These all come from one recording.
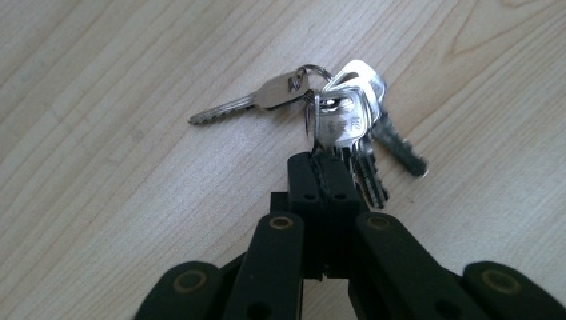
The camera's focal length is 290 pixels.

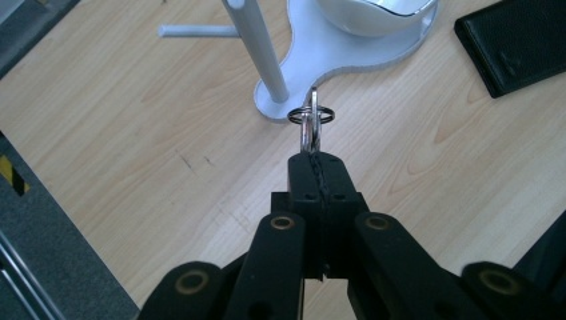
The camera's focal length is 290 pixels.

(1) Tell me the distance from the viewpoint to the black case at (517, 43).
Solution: 0.291m
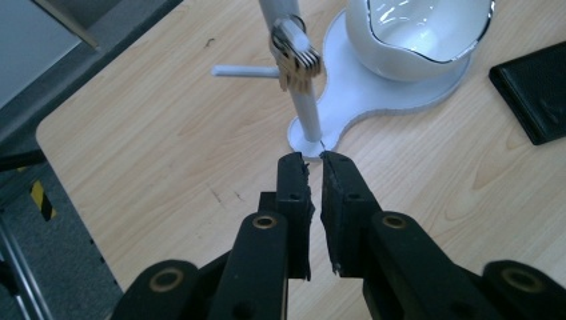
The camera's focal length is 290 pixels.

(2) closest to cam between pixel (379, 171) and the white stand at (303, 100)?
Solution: The white stand at (303, 100)
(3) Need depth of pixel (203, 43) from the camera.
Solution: 0.413m
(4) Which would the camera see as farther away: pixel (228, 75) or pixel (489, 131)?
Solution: Pixel (489, 131)
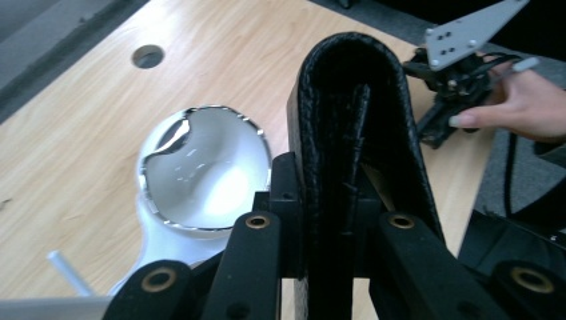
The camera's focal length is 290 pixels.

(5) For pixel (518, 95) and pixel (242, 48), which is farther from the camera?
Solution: Pixel (242, 48)
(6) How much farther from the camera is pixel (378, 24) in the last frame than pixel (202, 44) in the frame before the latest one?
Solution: 0.896m
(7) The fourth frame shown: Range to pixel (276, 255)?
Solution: 0.062m
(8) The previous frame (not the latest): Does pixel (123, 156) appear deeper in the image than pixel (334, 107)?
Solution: Yes
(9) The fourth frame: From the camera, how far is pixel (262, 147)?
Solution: 0.306m
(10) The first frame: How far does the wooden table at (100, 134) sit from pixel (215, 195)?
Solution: 0.057m
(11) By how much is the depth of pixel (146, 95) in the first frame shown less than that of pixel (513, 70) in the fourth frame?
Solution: 0.176m
